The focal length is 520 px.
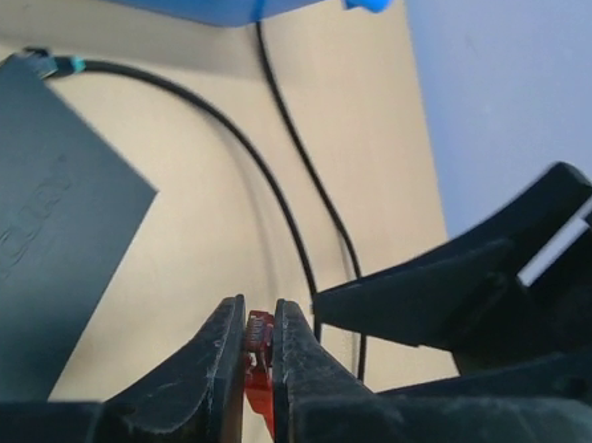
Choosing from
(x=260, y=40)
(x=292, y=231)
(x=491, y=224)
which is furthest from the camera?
(x=260, y=40)

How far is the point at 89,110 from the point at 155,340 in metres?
0.14

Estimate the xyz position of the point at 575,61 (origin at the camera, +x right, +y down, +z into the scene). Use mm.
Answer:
(354, -202, 676)

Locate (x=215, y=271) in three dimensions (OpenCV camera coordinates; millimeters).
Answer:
(-55, 34, 355)

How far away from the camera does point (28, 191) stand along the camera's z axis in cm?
23.1

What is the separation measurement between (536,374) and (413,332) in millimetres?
73

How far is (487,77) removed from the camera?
733 millimetres

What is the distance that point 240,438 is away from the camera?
105 mm

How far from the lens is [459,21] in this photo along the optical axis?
750mm

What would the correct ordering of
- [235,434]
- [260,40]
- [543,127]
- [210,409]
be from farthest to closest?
[543,127], [260,40], [235,434], [210,409]

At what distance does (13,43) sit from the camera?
0.26 metres

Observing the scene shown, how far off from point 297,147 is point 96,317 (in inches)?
9.86

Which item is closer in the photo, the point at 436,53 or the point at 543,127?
the point at 543,127

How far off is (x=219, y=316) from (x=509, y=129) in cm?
68.8

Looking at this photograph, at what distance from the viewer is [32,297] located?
224mm

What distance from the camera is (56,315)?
0.23 m

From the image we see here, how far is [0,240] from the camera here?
0.22 meters

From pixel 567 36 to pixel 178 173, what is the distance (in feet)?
1.89

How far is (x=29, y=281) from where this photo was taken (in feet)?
0.73

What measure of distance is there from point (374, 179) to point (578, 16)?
0.35m

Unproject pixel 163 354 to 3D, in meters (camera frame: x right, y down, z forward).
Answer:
(-0.080, 0.080, 0.306)

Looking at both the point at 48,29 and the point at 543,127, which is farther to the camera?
the point at 543,127

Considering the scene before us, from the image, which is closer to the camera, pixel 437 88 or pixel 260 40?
pixel 260 40
